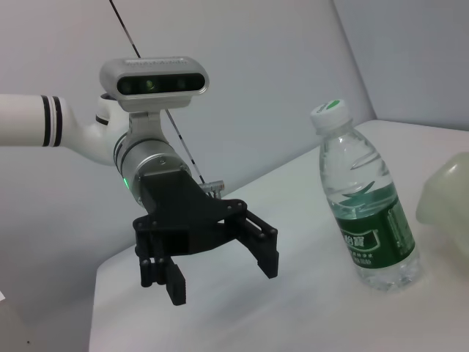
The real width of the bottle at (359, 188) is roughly 6 cm.
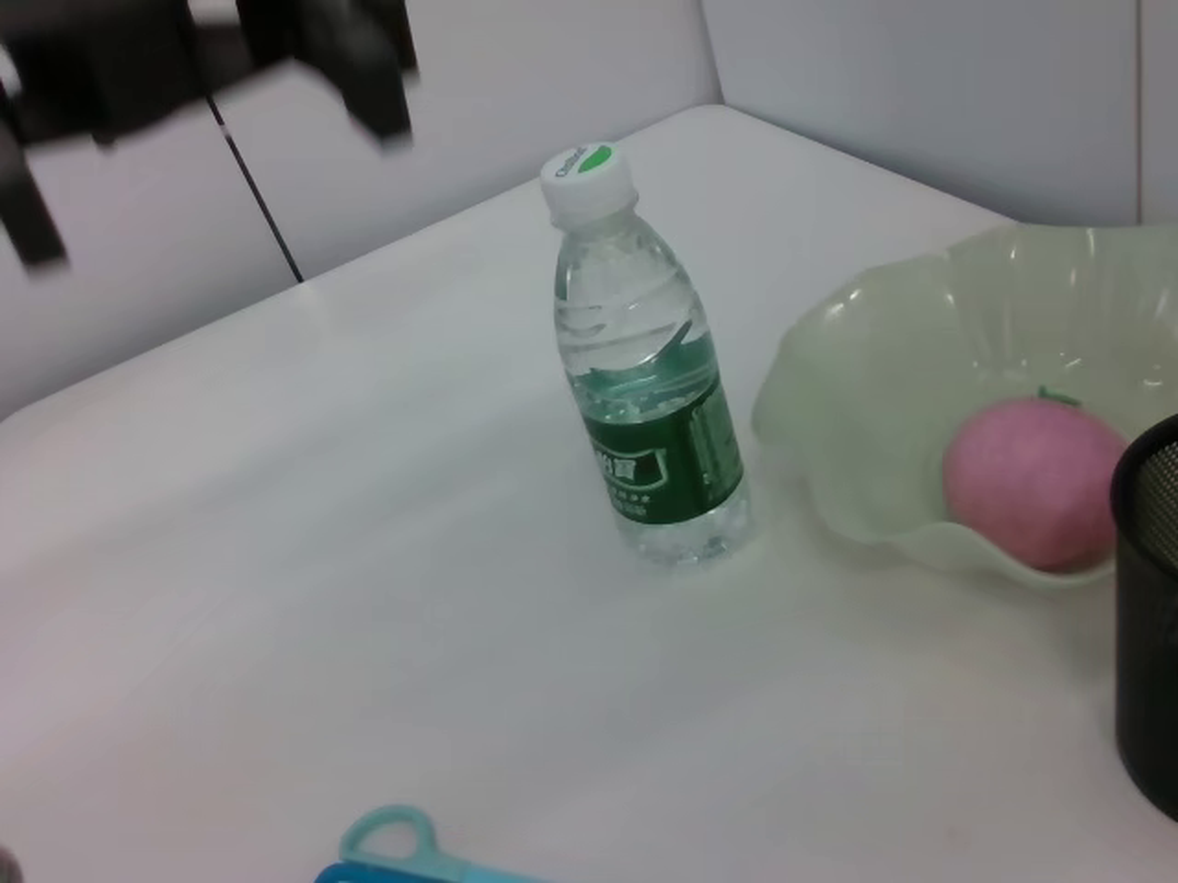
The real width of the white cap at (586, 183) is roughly 3 cm.
